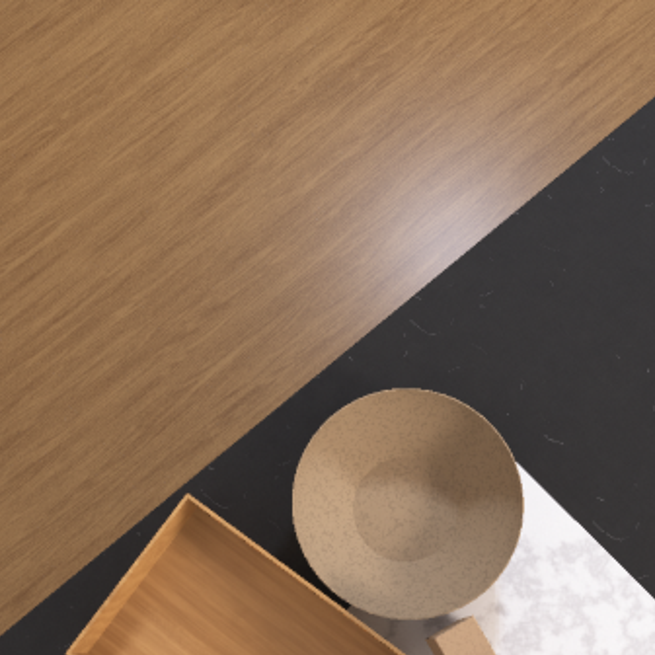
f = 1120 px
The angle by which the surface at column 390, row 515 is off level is 0°.
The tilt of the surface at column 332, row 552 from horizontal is 43°.
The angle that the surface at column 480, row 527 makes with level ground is 39°.
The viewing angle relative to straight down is 16°.
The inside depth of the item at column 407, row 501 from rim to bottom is 5 cm.
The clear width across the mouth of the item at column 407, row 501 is 19 cm.
